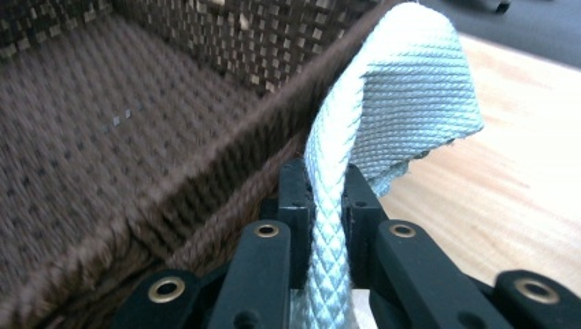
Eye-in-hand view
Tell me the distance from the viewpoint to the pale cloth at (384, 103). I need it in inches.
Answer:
4.1 in
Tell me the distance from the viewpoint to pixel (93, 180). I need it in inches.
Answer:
9.0 in
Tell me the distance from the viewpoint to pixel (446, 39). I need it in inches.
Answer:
3.8 in
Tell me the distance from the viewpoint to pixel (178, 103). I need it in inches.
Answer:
10.8 in
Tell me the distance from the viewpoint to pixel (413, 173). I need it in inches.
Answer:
9.0 in
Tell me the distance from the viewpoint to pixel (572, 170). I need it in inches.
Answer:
9.0 in
